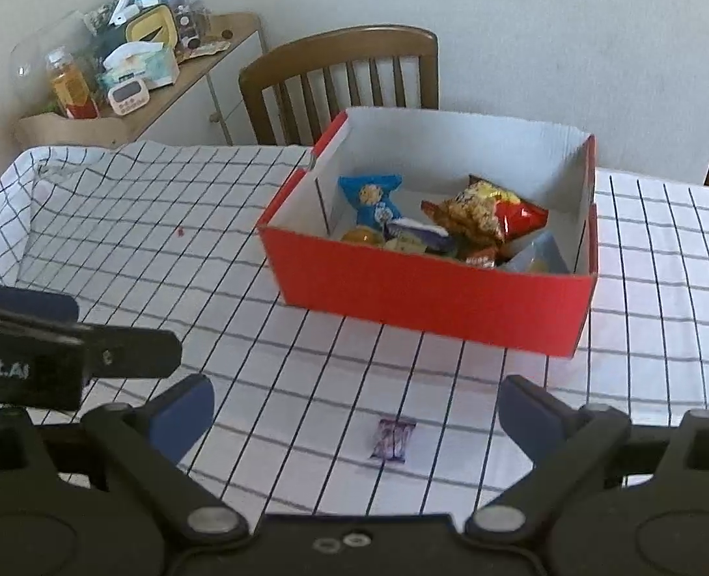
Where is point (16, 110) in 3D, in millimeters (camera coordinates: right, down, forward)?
(-730, -372, 804)

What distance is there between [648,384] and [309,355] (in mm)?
308

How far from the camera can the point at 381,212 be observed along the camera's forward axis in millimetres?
507

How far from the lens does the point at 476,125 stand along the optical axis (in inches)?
19.17

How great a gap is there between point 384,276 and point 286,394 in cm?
13.5

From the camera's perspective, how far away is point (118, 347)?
0.155 m

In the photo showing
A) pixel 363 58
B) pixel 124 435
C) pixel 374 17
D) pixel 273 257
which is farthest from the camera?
pixel 374 17

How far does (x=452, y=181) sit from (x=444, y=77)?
30.33 inches

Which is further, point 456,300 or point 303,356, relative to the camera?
point 303,356

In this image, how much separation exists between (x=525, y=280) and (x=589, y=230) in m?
0.083

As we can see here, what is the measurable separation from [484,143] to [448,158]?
4.6cm

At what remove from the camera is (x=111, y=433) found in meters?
0.077

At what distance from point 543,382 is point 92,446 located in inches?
14.77

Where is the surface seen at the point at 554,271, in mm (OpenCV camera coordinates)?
(189, -14, 432)

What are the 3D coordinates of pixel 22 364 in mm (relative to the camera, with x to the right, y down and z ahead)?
(-88, 21, 106)

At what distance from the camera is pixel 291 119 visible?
1073 millimetres

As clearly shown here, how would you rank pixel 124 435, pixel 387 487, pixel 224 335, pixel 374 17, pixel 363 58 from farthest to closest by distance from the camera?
pixel 374 17 > pixel 363 58 > pixel 224 335 > pixel 387 487 > pixel 124 435

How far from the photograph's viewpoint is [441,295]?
382 millimetres

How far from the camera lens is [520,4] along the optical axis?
38.24 inches

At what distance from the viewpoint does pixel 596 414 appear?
0.275 ft

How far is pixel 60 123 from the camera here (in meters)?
0.770

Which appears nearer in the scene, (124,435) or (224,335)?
(124,435)

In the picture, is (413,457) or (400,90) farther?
(400,90)
